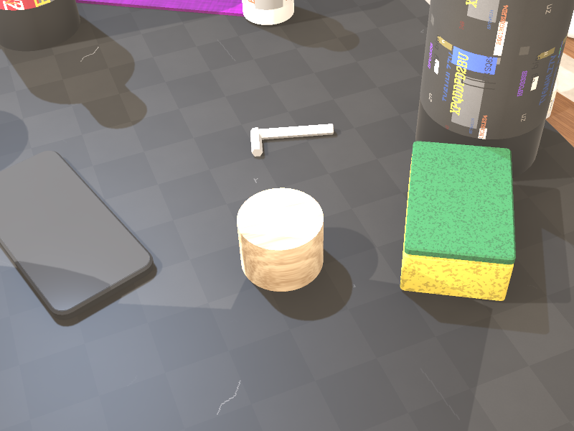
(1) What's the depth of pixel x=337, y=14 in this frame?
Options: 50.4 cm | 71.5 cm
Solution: 71.5 cm
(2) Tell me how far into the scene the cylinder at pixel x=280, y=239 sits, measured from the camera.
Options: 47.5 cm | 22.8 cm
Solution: 47.5 cm
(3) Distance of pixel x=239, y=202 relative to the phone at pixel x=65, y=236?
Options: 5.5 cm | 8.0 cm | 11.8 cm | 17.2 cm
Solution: 11.8 cm
